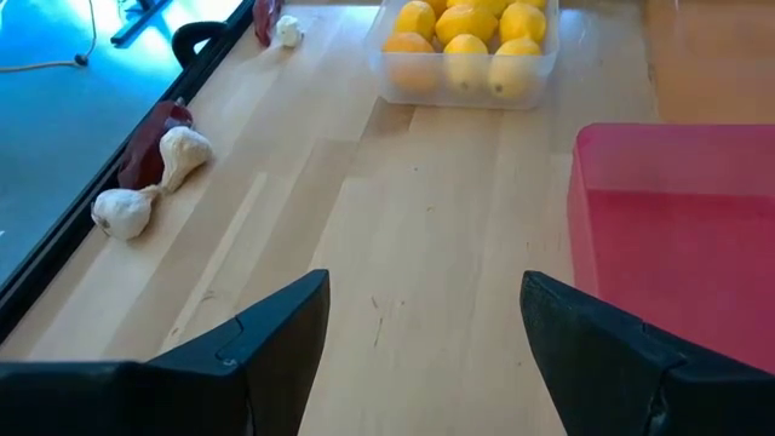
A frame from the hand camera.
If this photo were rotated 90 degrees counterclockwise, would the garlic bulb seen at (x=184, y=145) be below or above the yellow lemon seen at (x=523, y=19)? below
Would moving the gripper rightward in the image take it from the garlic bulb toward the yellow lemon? yes
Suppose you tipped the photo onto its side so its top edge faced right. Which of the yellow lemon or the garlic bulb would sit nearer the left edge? the garlic bulb
